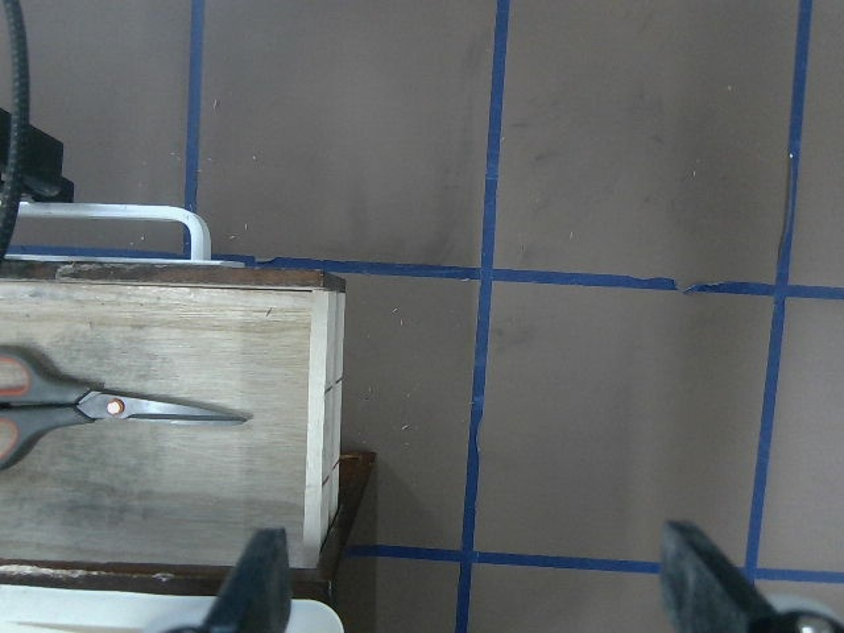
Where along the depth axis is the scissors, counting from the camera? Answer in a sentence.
Its depth is about 349 mm.
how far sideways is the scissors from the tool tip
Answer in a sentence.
My estimate is 232 mm left.
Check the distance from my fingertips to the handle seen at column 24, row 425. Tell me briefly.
roughly 299 mm
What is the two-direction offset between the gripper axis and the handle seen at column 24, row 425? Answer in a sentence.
Move the gripper 238 mm left and 21 mm down.
